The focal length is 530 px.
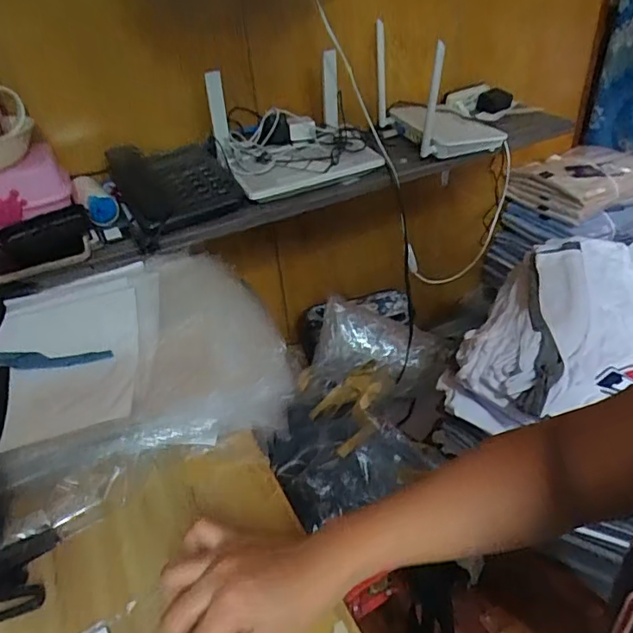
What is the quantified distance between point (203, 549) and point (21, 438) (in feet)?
0.704

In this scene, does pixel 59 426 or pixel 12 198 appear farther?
pixel 12 198

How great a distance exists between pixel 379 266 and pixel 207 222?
0.551 m

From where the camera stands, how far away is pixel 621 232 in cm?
117.2

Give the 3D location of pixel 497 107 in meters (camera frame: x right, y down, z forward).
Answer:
(0.352, -0.408, 1.026)

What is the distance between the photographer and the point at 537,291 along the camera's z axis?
87.7cm

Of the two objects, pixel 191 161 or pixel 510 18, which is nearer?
pixel 191 161

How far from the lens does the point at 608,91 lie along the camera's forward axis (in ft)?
4.110

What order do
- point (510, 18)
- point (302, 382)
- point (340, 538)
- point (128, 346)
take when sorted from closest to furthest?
point (340, 538)
point (128, 346)
point (302, 382)
point (510, 18)

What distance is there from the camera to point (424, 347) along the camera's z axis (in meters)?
1.004

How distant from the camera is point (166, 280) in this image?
61.3 cm

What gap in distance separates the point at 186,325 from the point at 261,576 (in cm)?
30.1

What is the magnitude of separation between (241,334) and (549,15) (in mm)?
961

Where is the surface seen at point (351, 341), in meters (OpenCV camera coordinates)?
(0.065, 0.047, 0.974)

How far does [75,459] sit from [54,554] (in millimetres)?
84

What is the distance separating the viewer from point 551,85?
115.7 centimetres

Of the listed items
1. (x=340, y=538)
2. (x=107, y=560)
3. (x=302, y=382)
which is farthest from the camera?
(x=302, y=382)

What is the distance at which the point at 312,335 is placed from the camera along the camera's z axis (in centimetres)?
112.4

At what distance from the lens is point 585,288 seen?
834 mm

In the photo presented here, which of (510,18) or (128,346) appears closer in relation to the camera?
(128,346)

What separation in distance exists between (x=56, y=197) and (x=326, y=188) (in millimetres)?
382

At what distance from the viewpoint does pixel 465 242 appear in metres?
1.294

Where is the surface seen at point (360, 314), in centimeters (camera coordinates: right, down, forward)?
(8.7, -0.4, 102.8)
